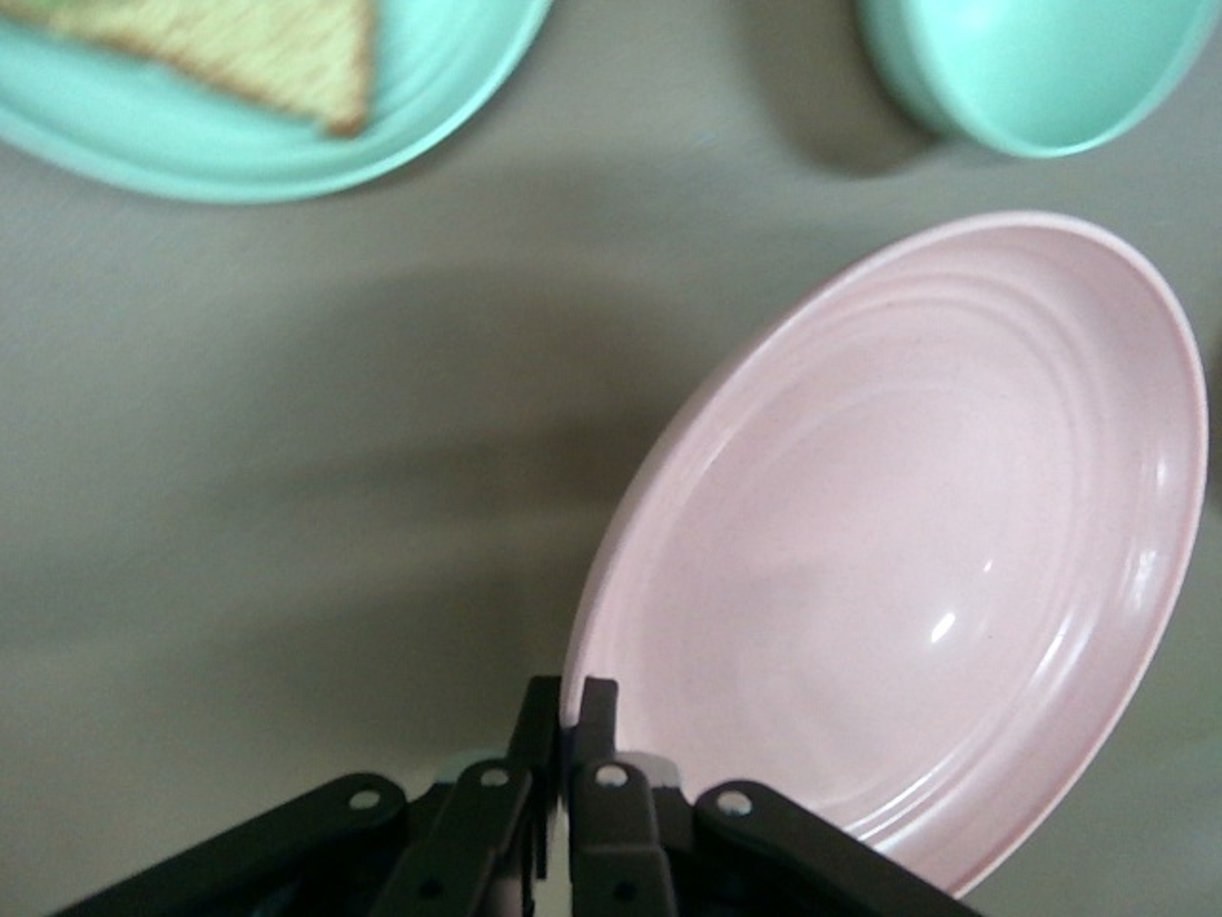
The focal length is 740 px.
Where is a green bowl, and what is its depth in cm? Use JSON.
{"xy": [1037, 77], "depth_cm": 28.2}
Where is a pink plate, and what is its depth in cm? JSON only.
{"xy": [888, 574], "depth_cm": 20.0}
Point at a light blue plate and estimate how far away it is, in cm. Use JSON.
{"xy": [117, 119], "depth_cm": 20.6}
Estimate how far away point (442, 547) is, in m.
0.289
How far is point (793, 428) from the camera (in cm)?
17.1
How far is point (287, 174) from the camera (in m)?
0.220
